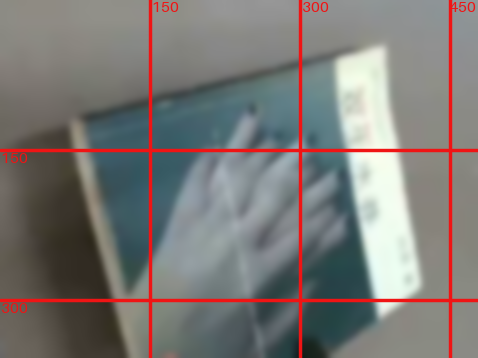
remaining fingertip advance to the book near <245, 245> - 10 centimetres
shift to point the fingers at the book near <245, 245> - Right 4 centimetres / up 1 centimetre
